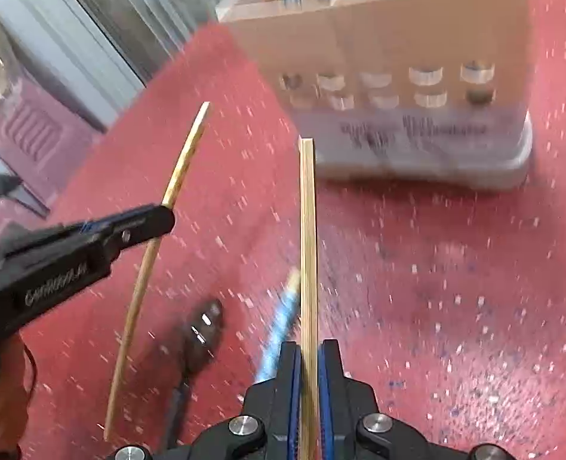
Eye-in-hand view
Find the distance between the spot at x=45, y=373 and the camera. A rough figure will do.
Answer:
~270 mm
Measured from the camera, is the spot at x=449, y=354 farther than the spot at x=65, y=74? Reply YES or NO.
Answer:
NO
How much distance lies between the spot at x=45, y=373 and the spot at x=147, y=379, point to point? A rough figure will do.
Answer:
~147 mm
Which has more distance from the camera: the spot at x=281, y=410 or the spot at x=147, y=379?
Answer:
the spot at x=147, y=379
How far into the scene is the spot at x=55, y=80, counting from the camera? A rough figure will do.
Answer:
~1168 mm
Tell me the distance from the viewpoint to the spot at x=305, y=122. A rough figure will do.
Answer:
~210 mm
